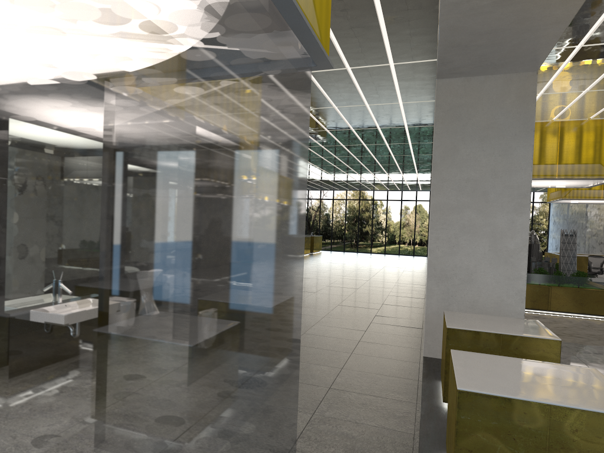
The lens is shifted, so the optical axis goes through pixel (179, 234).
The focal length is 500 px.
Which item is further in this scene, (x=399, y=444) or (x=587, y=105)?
(x=587, y=105)

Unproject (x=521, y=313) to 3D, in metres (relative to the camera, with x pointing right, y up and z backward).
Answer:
(6.17, -1.44, -9.11)

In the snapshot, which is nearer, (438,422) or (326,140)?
(438,422)

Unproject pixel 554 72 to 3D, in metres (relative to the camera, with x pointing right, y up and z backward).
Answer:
(7.95, 3.42, -10.65)

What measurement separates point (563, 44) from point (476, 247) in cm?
393

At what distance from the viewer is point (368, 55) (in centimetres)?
1006

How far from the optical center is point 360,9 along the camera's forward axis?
7918 mm

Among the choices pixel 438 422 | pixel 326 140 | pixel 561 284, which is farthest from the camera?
pixel 326 140

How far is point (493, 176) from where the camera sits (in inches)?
365

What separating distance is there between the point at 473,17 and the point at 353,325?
7768 millimetres

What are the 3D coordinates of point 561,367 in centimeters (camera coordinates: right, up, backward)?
(381, -133, -503)

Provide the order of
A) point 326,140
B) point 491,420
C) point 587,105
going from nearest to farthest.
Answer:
point 491,420 < point 587,105 < point 326,140

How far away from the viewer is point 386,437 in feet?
19.5

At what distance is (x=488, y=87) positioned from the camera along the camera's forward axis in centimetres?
929

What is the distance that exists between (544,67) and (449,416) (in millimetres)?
8828

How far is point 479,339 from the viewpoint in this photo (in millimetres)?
6746

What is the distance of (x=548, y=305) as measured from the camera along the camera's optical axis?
15.7 m

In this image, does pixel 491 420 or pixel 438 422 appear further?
pixel 438 422

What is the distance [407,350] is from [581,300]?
9.12 m

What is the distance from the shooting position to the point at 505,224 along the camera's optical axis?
9.20m

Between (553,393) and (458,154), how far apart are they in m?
6.42

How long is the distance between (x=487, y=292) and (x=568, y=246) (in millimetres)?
11282

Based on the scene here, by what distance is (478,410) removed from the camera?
13.7 feet
